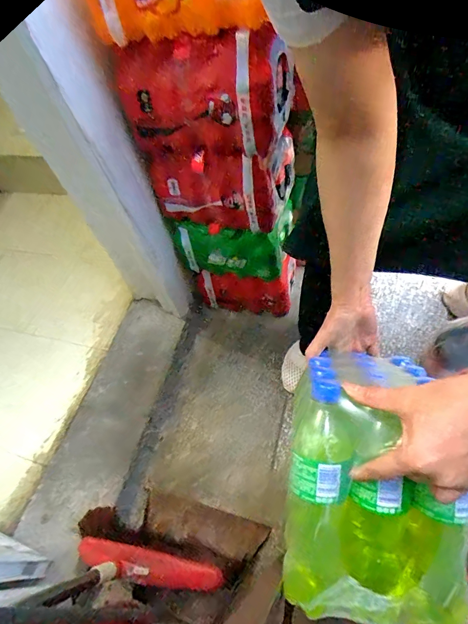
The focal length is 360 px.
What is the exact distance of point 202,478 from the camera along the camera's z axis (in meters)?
0.783

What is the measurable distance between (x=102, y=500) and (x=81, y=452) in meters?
0.117

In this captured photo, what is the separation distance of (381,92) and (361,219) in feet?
0.466

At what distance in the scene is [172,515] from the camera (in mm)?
743

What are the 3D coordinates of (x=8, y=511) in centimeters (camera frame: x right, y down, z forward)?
(-48.0, 42.5, 76.2)

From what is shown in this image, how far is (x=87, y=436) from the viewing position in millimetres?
825

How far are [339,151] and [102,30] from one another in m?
0.375

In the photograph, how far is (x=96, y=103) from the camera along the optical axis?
1.896 feet

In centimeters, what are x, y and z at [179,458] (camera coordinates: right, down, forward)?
(-12.5, 33.3, 81.6)

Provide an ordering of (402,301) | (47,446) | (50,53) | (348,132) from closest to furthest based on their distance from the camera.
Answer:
(348,132)
(50,53)
(47,446)
(402,301)

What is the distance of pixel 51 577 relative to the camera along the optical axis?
67.1 centimetres

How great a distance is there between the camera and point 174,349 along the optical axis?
94.2 centimetres

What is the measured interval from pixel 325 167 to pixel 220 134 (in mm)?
216

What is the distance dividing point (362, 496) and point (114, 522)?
0.603 meters

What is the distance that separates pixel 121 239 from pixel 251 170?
14.23 inches

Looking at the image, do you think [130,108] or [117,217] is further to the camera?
[117,217]

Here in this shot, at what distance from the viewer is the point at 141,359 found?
94.1cm

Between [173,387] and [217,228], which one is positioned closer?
[217,228]

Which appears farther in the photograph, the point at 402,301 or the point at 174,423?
the point at 402,301

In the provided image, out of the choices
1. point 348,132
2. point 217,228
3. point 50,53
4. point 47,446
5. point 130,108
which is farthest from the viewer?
point 47,446

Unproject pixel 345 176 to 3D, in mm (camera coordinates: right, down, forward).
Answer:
(138, -168, 446)

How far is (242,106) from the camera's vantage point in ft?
1.700

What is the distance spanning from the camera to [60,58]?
49.9 centimetres
